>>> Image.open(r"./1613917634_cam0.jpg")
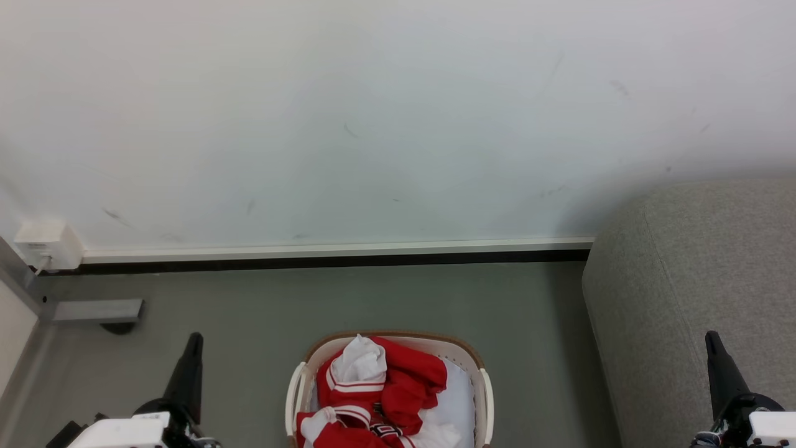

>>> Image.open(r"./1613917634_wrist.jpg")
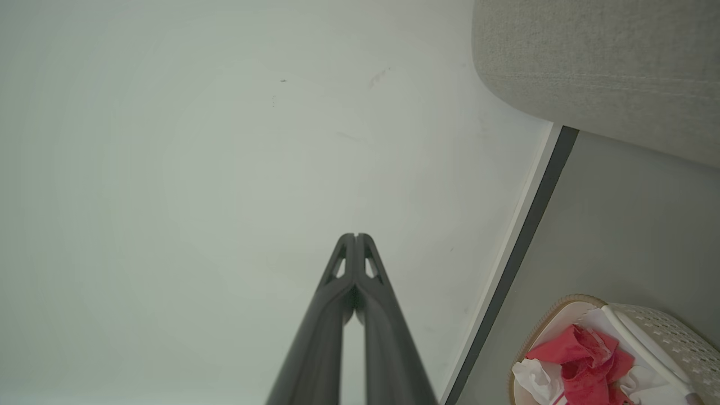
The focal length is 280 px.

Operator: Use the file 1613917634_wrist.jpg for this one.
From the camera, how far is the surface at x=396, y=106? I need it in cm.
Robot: 51.4
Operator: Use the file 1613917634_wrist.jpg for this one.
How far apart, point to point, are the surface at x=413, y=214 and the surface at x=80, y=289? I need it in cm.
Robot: 84.2
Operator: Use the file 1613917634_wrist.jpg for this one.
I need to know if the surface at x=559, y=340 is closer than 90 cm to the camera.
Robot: yes
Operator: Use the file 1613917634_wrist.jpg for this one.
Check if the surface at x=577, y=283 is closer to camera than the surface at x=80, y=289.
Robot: yes
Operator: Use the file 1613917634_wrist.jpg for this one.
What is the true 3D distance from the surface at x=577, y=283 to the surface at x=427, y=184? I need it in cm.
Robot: 36.9
